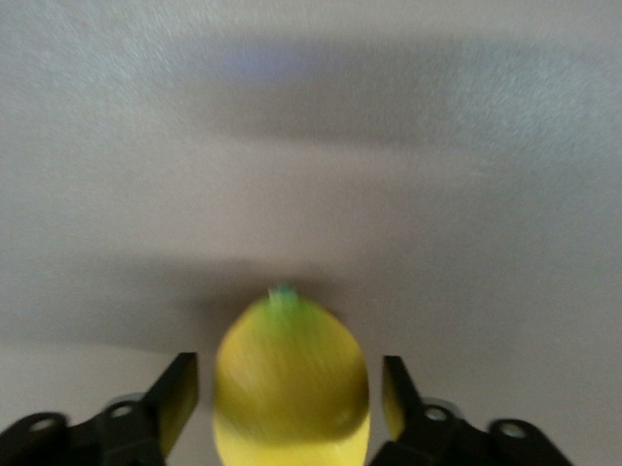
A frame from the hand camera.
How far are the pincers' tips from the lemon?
~49mm.
